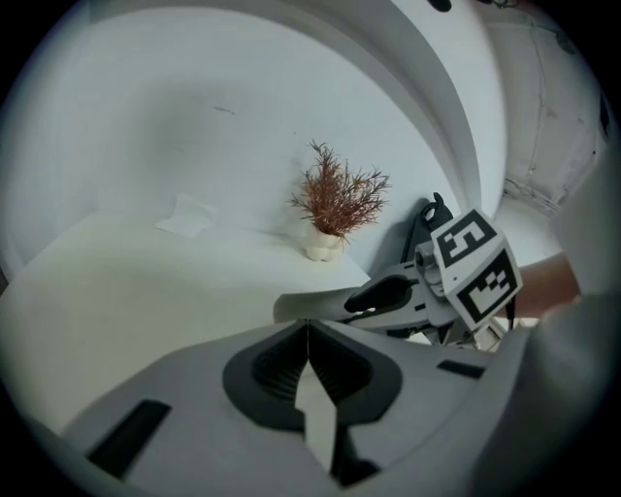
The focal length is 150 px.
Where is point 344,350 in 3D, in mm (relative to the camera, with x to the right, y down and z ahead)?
(17, 51, 64)

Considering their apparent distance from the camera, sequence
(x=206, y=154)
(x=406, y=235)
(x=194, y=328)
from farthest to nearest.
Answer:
(x=406, y=235) > (x=206, y=154) > (x=194, y=328)

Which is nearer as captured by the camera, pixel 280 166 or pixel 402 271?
pixel 402 271

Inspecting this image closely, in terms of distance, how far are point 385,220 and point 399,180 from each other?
0.183 metres

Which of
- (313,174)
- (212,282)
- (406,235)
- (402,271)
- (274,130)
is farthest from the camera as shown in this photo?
(406,235)

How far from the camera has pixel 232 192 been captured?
1.050 ft

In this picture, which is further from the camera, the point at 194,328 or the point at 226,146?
the point at 226,146

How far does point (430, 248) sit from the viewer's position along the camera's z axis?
0.132m

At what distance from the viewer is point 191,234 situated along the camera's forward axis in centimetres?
26.7

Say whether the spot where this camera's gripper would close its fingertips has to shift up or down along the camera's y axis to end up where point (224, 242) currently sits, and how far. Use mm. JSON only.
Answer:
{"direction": "up", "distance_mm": 67}

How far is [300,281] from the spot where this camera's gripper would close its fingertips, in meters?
0.176

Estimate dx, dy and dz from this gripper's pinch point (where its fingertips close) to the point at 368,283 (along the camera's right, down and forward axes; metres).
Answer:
(0.075, -0.002, 0.091)

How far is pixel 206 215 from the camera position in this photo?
314 mm

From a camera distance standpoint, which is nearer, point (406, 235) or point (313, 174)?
point (313, 174)

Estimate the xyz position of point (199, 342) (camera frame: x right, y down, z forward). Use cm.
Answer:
(-12.2, 10.3, 12.1)

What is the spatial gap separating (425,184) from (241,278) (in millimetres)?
869

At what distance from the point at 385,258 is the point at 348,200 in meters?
0.585

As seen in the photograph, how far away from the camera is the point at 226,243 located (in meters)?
0.294

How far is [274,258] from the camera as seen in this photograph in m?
0.316

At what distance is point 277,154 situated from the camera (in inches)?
12.49

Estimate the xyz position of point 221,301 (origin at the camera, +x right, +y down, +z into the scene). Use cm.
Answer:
(-12.4, 7.3, 17.9)

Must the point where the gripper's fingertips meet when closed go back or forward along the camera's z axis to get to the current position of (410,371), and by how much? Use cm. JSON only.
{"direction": "back", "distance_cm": 6.7}

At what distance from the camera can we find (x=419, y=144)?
1.488 feet

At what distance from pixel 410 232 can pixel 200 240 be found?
0.721 metres

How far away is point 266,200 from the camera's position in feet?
1.200

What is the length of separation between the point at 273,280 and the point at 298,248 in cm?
15.3

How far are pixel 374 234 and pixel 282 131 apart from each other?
0.523 m
